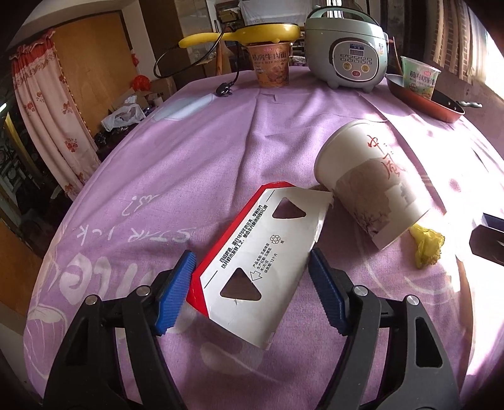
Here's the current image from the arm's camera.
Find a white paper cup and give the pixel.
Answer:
(x=369, y=183)
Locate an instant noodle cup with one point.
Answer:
(x=272, y=65)
